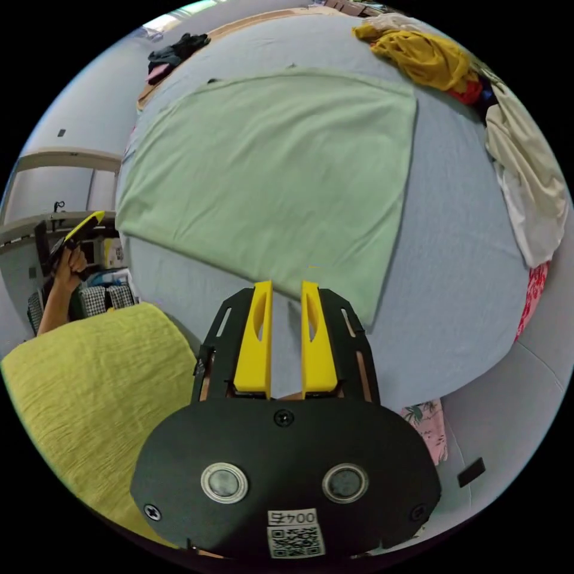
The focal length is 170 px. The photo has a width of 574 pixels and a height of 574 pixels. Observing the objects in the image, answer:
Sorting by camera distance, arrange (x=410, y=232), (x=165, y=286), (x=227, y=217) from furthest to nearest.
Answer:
(x=165, y=286) → (x=227, y=217) → (x=410, y=232)

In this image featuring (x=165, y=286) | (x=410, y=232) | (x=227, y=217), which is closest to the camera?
(x=410, y=232)

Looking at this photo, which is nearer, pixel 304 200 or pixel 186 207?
pixel 304 200

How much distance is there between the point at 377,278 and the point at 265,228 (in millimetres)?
155

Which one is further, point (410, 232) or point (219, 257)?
point (219, 257)

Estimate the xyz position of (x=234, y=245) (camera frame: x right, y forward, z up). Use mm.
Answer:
(-77, 232, 70)

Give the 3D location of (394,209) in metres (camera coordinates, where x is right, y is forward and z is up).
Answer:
(0.123, 0.155, 0.096)

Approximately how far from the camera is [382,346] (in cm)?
21.8

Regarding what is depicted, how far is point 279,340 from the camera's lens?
25.9cm

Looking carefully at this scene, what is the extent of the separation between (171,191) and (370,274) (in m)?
0.394

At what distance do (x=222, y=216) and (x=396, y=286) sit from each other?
27.2 centimetres

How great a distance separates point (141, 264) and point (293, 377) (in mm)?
448

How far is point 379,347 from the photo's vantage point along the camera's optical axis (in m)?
0.219

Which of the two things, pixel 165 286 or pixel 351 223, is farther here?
pixel 165 286

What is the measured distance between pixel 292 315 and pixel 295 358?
0.245 feet

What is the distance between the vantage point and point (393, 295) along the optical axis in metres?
0.200

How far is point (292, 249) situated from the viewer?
0.210 m

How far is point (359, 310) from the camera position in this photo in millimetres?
181

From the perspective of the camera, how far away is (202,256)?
0.250 meters

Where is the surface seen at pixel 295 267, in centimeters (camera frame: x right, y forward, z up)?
(1.0, 21.3, 3.3)

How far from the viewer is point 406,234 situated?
179 millimetres

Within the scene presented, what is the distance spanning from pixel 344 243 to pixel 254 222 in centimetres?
12.5

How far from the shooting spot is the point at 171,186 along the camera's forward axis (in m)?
0.258
